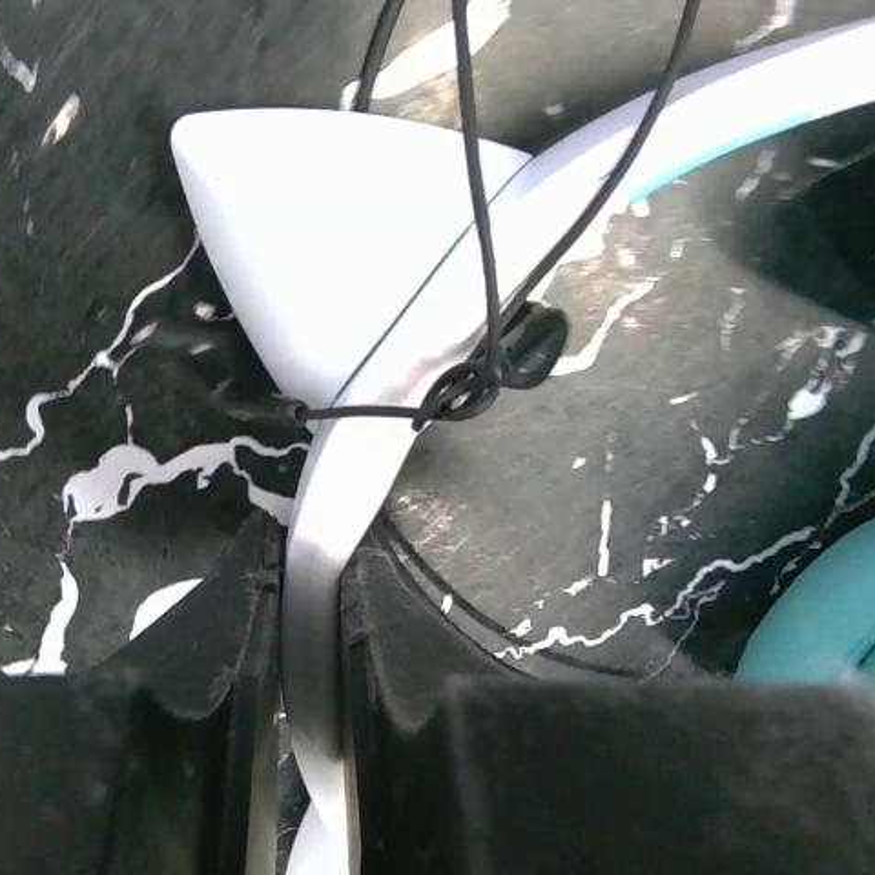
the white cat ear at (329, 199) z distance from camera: 4.1 inches
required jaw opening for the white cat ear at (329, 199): 1.4 inches
